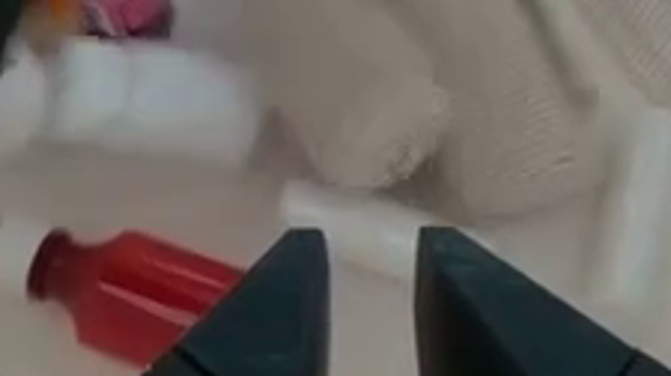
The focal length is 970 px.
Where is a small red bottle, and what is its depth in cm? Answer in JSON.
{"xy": [132, 284], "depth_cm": 33.0}
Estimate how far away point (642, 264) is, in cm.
33.5
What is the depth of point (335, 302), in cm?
35.0
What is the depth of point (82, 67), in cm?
34.9
